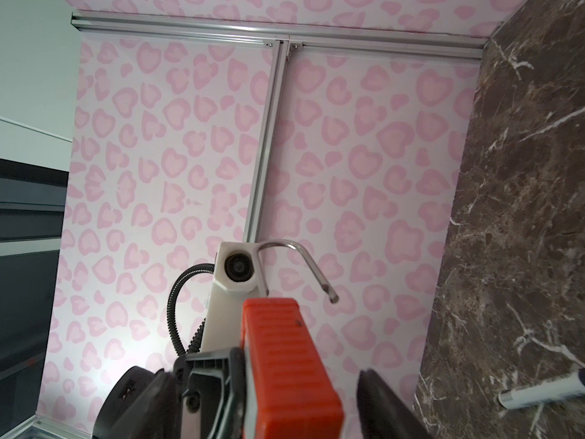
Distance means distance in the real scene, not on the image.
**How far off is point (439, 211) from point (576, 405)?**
approx. 41.2 cm

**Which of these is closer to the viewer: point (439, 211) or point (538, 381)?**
point (538, 381)

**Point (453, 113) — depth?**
approx. 62.5 cm

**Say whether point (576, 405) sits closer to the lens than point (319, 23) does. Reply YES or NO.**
YES

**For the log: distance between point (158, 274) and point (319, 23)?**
approx. 66.4 cm

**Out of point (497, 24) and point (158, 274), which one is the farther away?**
point (158, 274)

